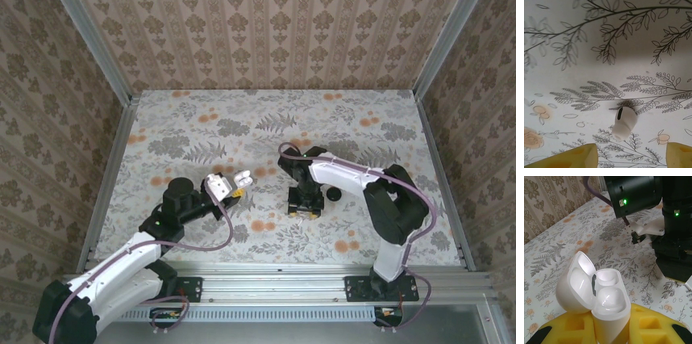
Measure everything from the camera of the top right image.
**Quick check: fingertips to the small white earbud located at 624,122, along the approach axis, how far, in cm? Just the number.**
1.7

